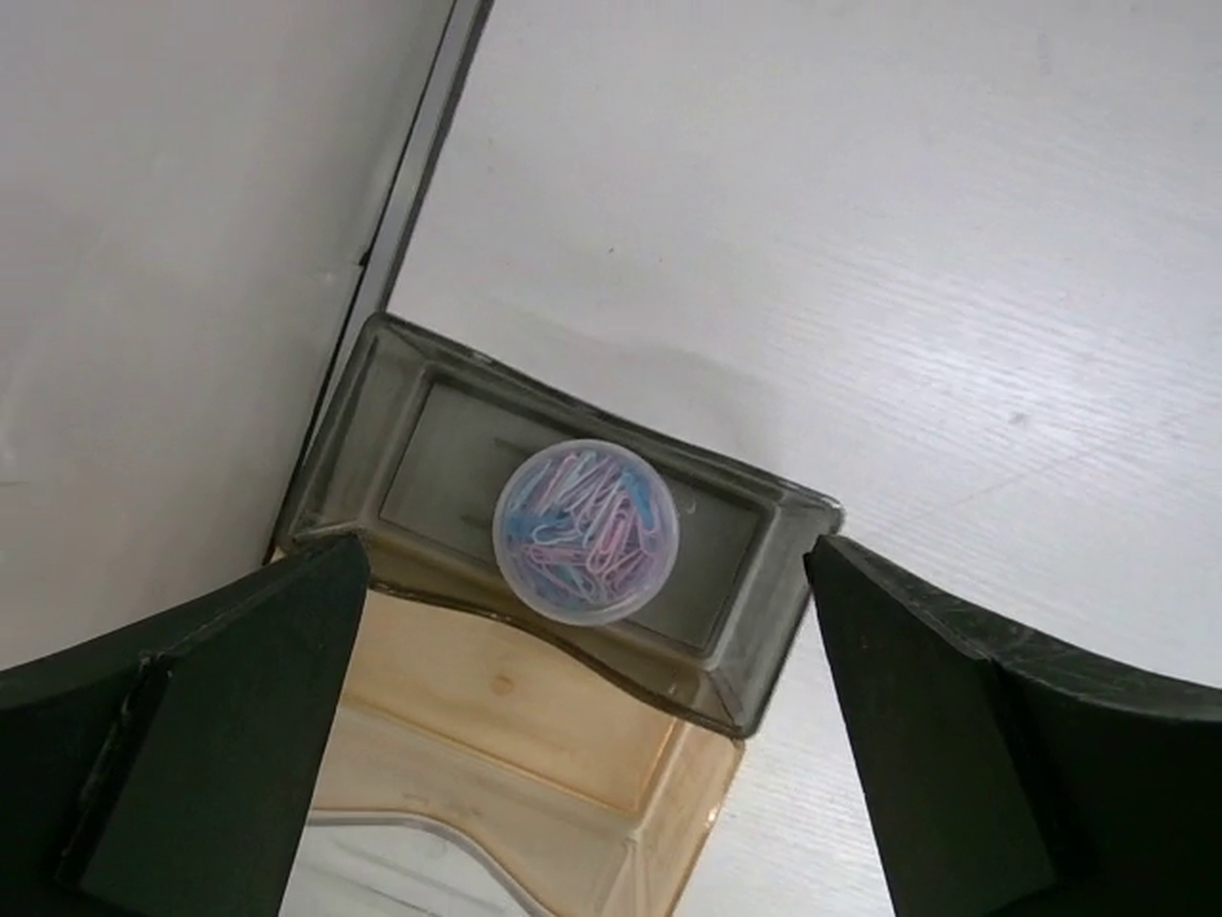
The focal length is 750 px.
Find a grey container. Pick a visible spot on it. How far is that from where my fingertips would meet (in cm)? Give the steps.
Where the fingertips would meet: pixel (587, 550), depth ~ 14.9 cm
Grey container: pixel (430, 425), depth ~ 29.2 cm
Ahead = object depth - fingertip depth = 29.2 - 14.9 = 14.3 cm
Right of the fingertips ~ -6.7 cm
Down from the fingertips ~ -3.3 cm
Distance = sqrt(ahead**2 + right**2 + down**2) = sqrt(14.3**2 + (-6.7)**2 + (-3.3)**2) = 16.1 cm
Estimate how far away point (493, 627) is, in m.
0.296
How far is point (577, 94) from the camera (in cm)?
28.4
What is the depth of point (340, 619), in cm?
13.7
